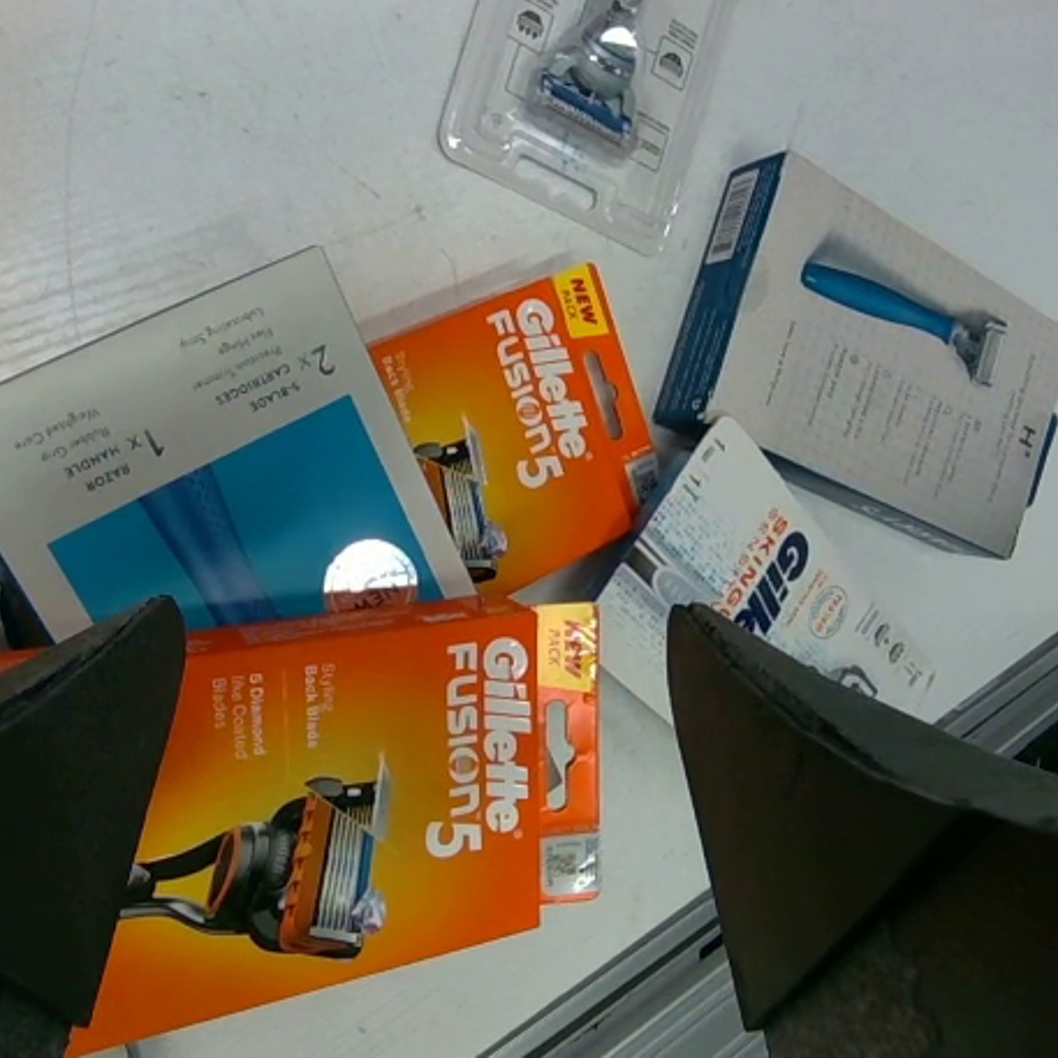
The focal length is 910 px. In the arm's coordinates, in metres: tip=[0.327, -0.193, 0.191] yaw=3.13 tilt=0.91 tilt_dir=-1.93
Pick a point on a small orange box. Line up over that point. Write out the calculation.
Small orange box: at (522, 410)
Going straight down, the gripper lands at: (279, 553)
Error right in the image ≈ 0.093 m
Error up in the image ≈ 0.045 m
Image right, in the arm's axes = (cos(yaw), sin(yaw)) = (cos(3.13), sin(3.13)) = (-1.000, 0.012)
Image up, in the arm's axes = (-sin(yaw), cos(yaw)) = (-0.012, -1.000)
Move = error right × image right + error up × image up = 0.093 × (-1.000, 0.012) + 0.045 × (-0.012, -1.000) = (-0.094, -0.044) m
Target = tip + move = (0.327, -0.193) + (-0.094, -0.044) = (0.233, -0.237) m
Length of the move = √((-0.094)² + (-0.044)²) = 0.104 m
Already lined up (within 0.02 m)? 0.104 ≥ 0.02, so no
